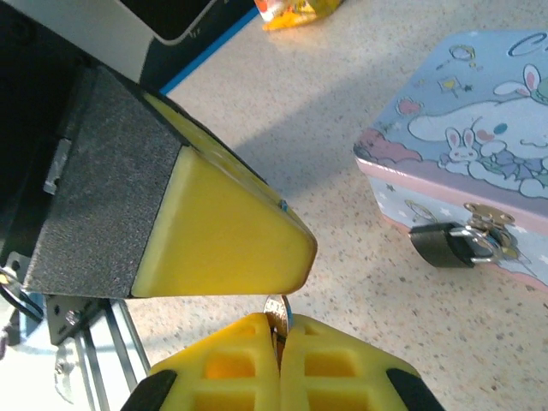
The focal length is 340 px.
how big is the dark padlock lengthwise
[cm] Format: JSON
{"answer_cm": 4.9}
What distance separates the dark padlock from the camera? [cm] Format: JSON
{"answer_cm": 19.8}
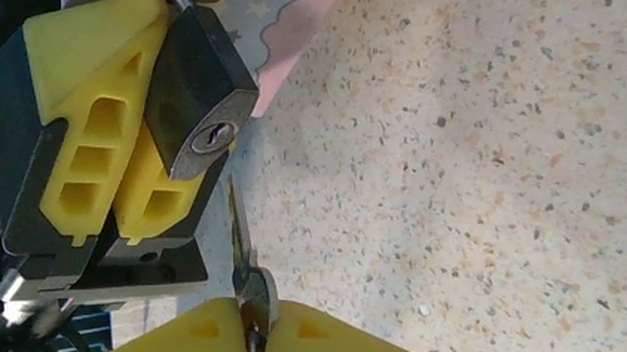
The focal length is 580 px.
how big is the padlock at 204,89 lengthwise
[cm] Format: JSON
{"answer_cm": 4.1}
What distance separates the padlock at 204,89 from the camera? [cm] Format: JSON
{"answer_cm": 12.8}
